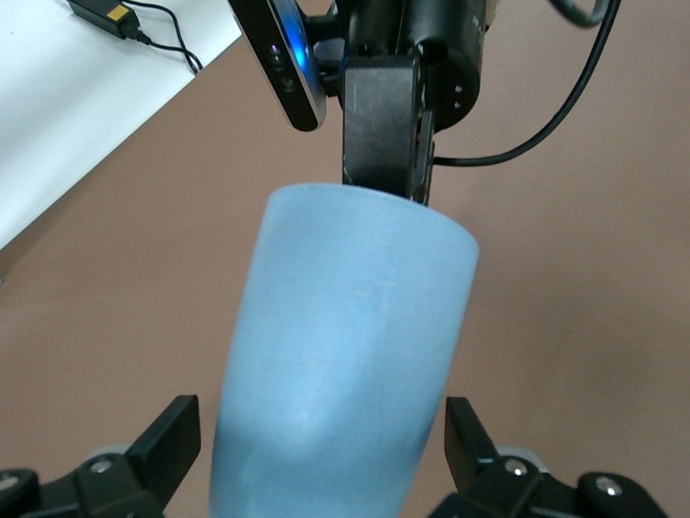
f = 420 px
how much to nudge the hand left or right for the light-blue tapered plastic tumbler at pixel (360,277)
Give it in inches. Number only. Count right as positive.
+0.6
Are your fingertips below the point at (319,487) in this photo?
no
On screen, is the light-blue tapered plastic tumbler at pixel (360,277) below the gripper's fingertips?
no
